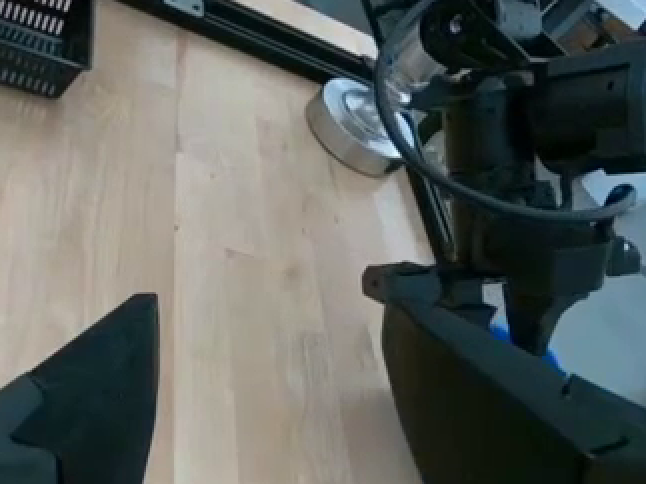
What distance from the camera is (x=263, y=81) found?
0.73 meters

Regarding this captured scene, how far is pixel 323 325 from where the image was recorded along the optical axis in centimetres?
55.6

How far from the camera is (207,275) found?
1.682 ft

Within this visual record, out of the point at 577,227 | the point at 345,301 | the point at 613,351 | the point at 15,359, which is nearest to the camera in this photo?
the point at 15,359

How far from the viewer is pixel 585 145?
404 millimetres

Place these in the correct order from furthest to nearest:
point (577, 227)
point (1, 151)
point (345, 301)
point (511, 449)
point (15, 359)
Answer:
point (345, 301)
point (1, 151)
point (577, 227)
point (15, 359)
point (511, 449)

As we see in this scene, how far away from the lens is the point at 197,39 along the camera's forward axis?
0.71 meters

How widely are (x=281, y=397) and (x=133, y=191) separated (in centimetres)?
20.3

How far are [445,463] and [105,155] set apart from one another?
0.49 meters

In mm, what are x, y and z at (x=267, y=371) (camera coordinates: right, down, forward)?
(-44, 97, 493)

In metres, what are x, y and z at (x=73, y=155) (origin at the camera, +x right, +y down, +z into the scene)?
(-0.205, -0.071, 0.504)

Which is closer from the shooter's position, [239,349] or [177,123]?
[239,349]

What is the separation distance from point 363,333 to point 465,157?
20.1 centimetres

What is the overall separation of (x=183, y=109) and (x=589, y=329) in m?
2.27

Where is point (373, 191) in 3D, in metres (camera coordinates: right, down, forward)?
(0.051, -0.056, 0.724)

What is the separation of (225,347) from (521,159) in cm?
24.0

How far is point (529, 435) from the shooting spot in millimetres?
72

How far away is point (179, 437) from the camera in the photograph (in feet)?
1.37

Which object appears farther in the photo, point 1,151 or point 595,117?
point 1,151

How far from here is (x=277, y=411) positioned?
18.72 inches

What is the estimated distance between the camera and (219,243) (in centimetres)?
54.1

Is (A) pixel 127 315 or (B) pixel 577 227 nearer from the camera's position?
(A) pixel 127 315

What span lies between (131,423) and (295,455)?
1.318 feet
